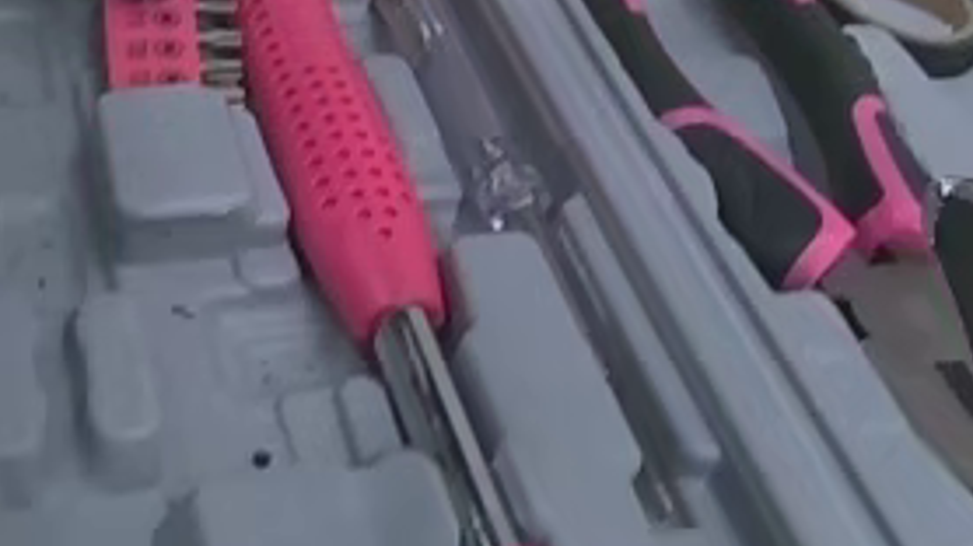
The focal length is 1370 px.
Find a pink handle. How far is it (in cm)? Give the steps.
Pixel: (341, 166)
Opposite edges: (270, 150), (379, 112)
Apparent size = √((379 - 270)² + (150 - 112)²) = 115 px
Physical size ≈ 2.0 cm
Depth = focal length · physical size / apparent size = 1370 · 2.0 / 115 = 23.8 cm
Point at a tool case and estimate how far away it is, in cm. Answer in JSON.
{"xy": [183, 481], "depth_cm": 18.0}
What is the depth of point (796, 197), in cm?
23.5
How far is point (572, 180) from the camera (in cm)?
23.3
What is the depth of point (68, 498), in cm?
17.2
